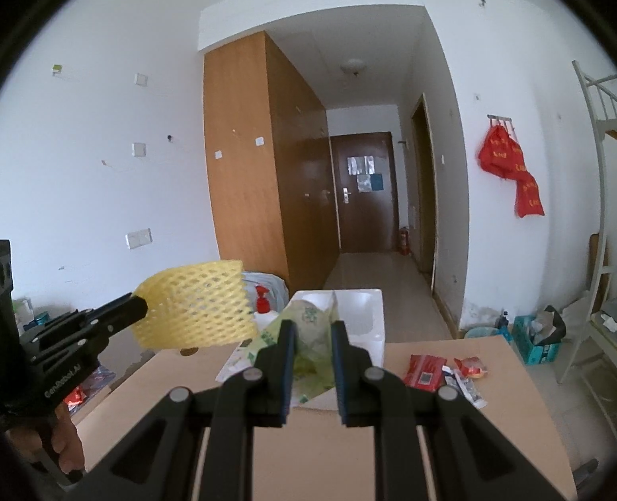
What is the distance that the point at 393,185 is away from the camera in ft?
12.088

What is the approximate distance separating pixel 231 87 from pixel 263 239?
49.04 inches

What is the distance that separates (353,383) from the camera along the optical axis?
0.070 m

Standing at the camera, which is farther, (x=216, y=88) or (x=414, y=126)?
(x=414, y=126)

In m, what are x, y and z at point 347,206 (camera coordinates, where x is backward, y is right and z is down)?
(-3.960, 0.643, -0.722)

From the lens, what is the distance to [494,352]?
1.294ft

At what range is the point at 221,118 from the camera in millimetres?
1603

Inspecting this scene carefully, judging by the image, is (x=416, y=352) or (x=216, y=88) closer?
(x=416, y=352)

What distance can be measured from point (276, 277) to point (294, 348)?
5.425ft

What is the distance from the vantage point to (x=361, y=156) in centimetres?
370.6

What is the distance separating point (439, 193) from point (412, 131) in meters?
1.223

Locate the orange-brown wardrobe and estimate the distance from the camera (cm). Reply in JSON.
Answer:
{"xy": [247, 152], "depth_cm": 162.9}

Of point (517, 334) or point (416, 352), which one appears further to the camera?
point (517, 334)

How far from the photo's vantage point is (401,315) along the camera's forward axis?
1.963 metres

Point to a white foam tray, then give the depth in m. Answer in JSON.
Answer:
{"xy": [363, 312], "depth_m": 0.460}

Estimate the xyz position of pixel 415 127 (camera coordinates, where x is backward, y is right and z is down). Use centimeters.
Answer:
(-237.3, 122.0, -144.7)

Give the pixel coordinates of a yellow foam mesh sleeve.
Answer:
(195, 309)

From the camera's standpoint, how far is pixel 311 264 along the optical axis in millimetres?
2400

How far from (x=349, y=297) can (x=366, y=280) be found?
2.484 meters

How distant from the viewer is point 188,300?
0.169m
